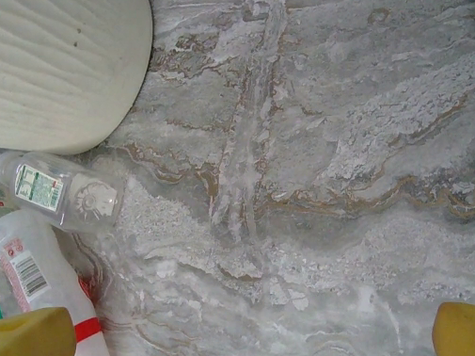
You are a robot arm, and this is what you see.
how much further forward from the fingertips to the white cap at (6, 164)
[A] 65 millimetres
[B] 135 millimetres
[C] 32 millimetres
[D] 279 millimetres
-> [D] 279 millimetres
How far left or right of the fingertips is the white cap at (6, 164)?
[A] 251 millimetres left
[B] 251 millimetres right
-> [A] 251 millimetres left
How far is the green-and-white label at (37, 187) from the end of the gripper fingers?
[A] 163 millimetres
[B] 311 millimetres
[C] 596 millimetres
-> [B] 311 millimetres
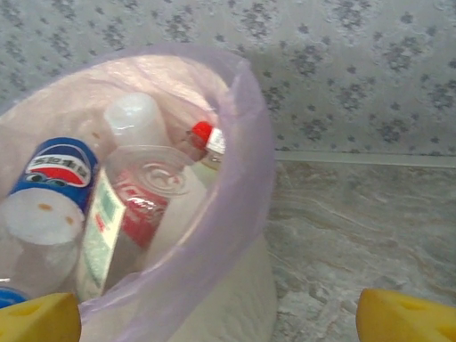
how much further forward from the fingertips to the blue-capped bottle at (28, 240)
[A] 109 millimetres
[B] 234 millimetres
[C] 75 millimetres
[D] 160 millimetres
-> [A] 109 millimetres
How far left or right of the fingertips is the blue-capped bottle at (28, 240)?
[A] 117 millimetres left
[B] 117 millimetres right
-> [A] 117 millimetres left
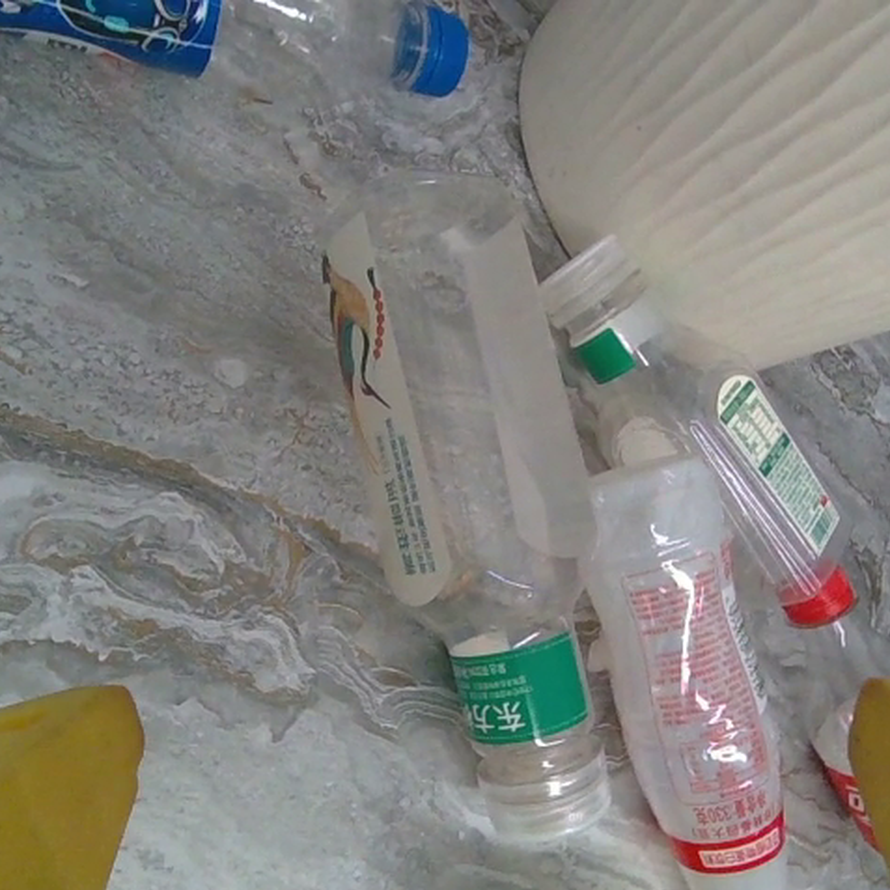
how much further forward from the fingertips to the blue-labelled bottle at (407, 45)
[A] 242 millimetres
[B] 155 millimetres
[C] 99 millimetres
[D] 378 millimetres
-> [A] 242 millimetres
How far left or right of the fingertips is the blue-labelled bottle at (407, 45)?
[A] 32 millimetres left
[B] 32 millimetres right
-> [A] 32 millimetres left
